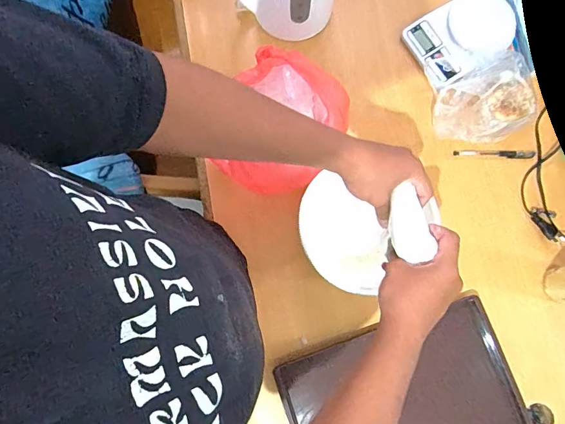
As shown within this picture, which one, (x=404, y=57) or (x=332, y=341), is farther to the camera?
(x=404, y=57)

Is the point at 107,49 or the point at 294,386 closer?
the point at 107,49

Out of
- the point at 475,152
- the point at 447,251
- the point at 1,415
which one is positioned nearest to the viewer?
the point at 1,415

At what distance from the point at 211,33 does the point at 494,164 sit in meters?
0.60

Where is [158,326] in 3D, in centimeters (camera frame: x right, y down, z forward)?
(-7.9, 7.3, 25.3)

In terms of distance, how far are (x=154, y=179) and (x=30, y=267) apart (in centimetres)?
70.3

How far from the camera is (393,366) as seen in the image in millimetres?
379

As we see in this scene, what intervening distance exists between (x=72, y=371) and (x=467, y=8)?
34.14 inches

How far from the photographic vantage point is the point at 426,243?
459mm

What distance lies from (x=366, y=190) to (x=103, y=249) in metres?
0.31

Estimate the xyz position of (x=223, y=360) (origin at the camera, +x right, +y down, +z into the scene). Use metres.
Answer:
(-0.046, 0.114, 0.305)

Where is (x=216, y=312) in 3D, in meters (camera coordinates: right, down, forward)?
(-0.052, 0.079, 0.315)

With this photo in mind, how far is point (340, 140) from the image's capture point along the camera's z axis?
0.42 m

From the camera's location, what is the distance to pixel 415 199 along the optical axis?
0.47 m

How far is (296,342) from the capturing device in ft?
2.21

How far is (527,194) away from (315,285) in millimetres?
424

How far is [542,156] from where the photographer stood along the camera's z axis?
0.74 metres

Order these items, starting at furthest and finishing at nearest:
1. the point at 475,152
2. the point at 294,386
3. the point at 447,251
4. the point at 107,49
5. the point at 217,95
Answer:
the point at 475,152
the point at 294,386
the point at 447,251
the point at 217,95
the point at 107,49

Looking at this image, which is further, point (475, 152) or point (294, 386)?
point (475, 152)

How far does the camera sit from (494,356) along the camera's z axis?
27.17 inches

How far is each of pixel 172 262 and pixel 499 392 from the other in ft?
2.14

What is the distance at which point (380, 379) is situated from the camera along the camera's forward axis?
372 millimetres

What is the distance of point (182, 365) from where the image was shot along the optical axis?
0.27 m
